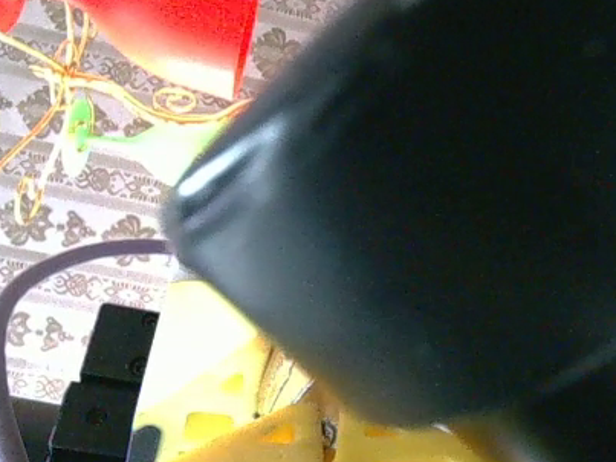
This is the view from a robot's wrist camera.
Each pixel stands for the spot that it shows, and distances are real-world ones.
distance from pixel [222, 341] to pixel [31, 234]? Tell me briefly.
Just about 29.1 inches.
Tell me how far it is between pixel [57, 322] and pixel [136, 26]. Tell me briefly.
Around 21.0 inches.
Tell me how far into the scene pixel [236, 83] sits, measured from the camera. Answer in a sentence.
Pixel [236, 83] sits about 15.5 inches away.
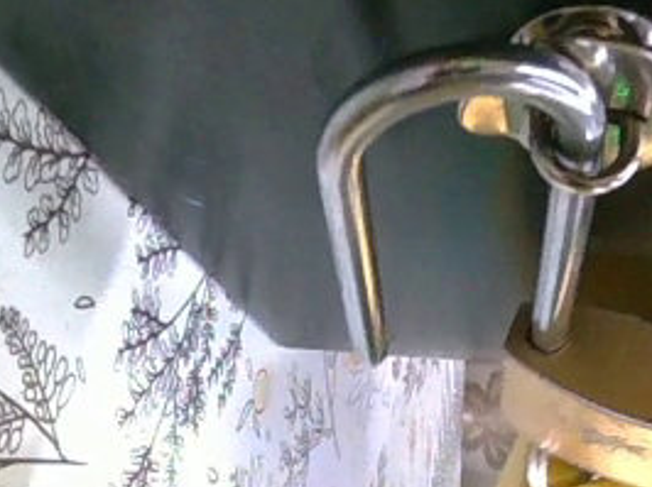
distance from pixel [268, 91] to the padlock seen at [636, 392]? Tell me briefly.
Just about 2.4 inches.
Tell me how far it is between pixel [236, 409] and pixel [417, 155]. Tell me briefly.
Around 3.4 inches.
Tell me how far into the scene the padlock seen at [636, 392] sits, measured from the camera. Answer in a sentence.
The padlock seen at [636, 392] sits about 4.7 inches away.
